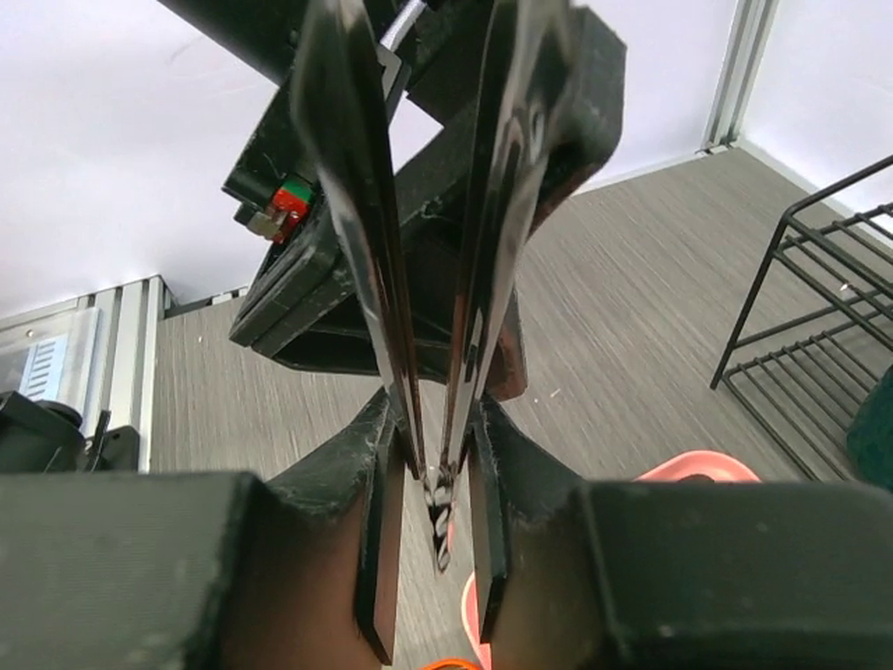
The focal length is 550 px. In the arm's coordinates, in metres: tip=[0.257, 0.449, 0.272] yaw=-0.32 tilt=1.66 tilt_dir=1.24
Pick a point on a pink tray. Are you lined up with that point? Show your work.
Pink tray: at (695, 464)
Where the gripper would land, going straight down: (438, 400)
Gap right in the picture ≈ 0.156 m
Gap up in the picture ≈ 0.114 m (as if seen from straight overhead; perspective puts the point's pixel below the landing spot)
Picture right, in the arm's axes = (cos(yaw), sin(yaw)) = (cos(-0.32), sin(-0.32)) = (0.949, -0.315)
Picture up, in the arm's axes = (-sin(yaw), cos(yaw)) = (0.315, 0.949)
Move = gap right * picture right + gap up * picture up = 0.156 * (0.949, -0.315) + 0.114 * (0.315, 0.949) = (0.184, 0.059) m
Target = tip + move = (0.257, 0.449) + (0.184, 0.059) = (0.441, 0.508) m
Distance to move = sqrt(0.184^2 + 0.059^2) = 0.193 m
Lined up (within 0.02 m)? 0.193 >= 0.02, so no
